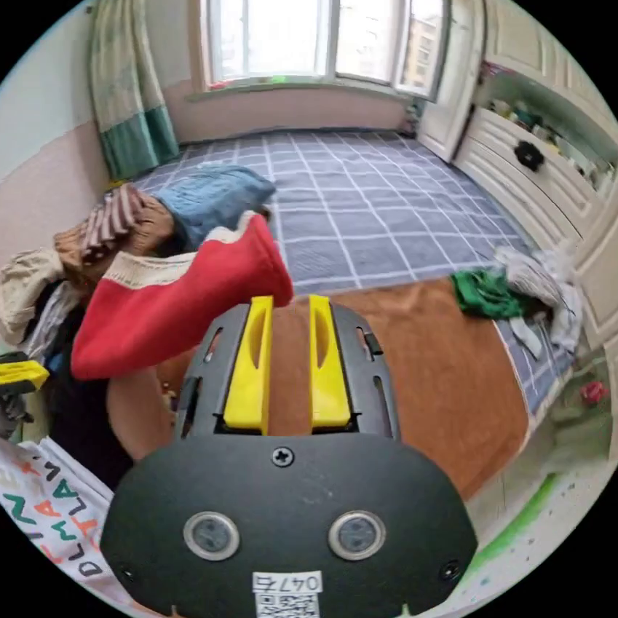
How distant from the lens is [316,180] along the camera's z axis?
3.108 ft

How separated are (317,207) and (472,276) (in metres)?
0.695

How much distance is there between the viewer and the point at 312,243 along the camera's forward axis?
0.706m

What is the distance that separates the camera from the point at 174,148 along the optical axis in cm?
108.1

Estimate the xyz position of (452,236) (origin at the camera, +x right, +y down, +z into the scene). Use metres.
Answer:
(0.686, -0.338, 0.802)

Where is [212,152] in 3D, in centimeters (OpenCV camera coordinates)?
(-73.4, -120.2, 118.7)

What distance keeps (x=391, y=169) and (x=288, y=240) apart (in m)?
0.978

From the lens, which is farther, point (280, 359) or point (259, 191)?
point (259, 191)

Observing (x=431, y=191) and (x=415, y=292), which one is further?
(x=431, y=191)

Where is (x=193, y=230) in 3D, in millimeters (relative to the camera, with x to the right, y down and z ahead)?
(-334, -227, 509)

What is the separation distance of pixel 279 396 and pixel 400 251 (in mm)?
655

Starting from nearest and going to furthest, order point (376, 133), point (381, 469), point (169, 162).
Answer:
point (381, 469) → point (169, 162) → point (376, 133)

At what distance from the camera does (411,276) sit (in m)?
0.666

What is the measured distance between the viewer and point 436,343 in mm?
549

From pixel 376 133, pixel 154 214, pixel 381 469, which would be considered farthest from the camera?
pixel 376 133

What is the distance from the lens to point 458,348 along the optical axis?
0.542 m

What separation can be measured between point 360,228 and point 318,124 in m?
1.447

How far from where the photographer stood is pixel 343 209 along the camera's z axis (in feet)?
2.751

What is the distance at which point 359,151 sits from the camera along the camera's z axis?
4.023 ft

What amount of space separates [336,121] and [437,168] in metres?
0.974

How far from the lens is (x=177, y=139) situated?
1151 mm

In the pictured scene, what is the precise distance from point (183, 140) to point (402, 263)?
196.1 centimetres

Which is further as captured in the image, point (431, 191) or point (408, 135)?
point (408, 135)
